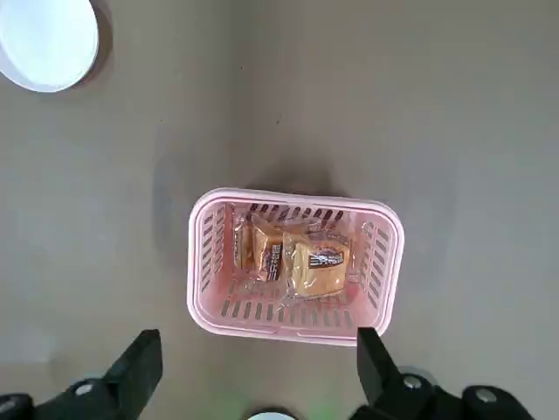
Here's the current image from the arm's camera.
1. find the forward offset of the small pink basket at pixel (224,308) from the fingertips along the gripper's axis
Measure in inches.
Approx. 13.3 in.
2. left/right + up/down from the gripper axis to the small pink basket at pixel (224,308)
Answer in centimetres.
The gripper should go 7.7 cm left and 13.0 cm down.
